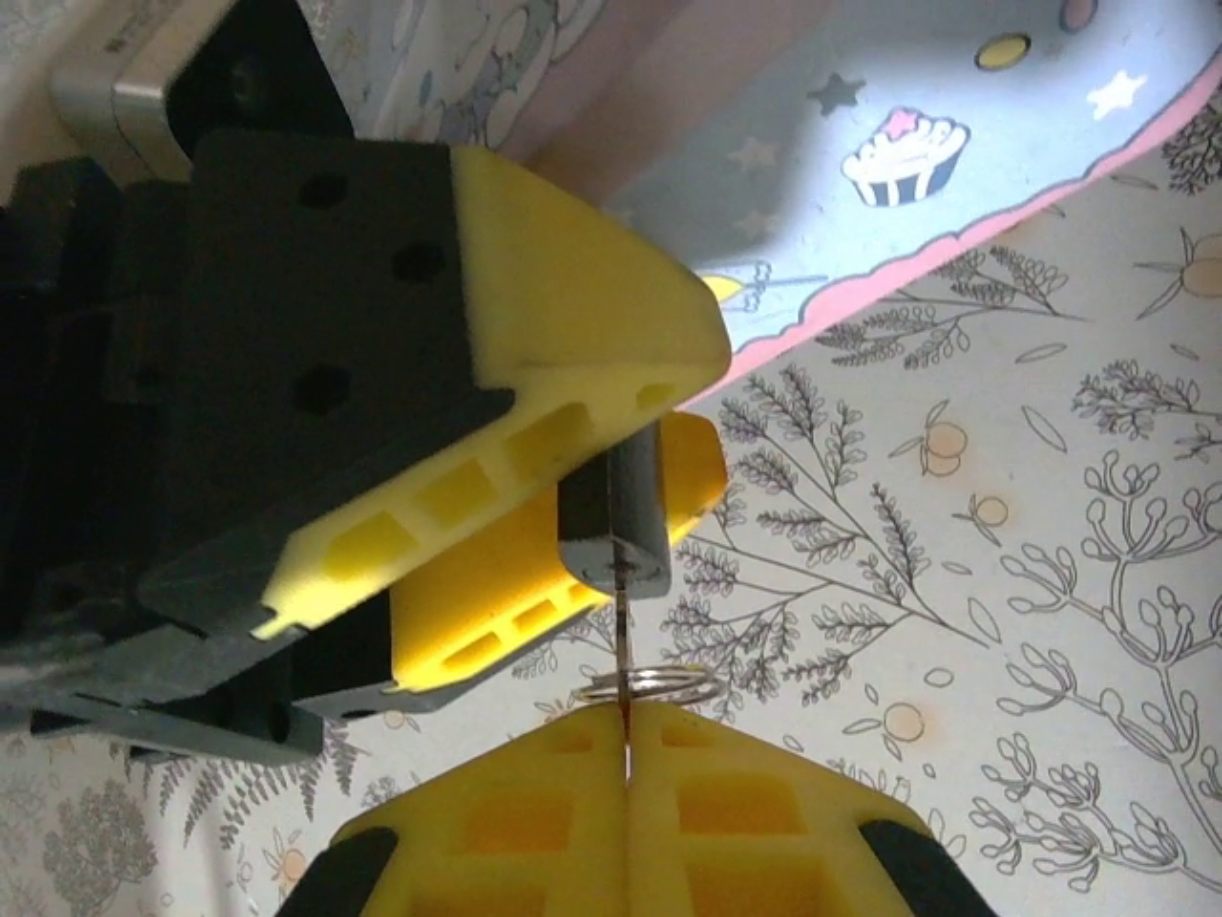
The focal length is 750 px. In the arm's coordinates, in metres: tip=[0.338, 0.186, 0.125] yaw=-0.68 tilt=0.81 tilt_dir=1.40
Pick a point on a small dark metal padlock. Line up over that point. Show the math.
Small dark metal padlock: pixel (619, 512)
Where the gripper would land: (820, 688)
Offset right in the picture ≈ 0.002 m
Offset up in the picture ≈ 0.027 m
Picture right, in the arm's axes = (cos(yaw), sin(yaw)) = (cos(-0.68), sin(-0.68)) = (0.778, -0.629)
Picture up, in the arm's axes = (-sin(yaw), cos(yaw)) = (0.629, 0.778)
Move = offset right × picture right + offset up × picture up = 0.002 × (0.778, -0.629) + 0.027 × (0.629, 0.778) = (0.019, 0.020) m
Target = tip + move = (0.338, 0.186) + (0.019, 0.020) = (0.357, 0.206) m
Distance to move = √(0.019² + 0.020²) = 0.028 m
Already lined up (within 0.02 m)? 0.028 ≥ 0.02, so no
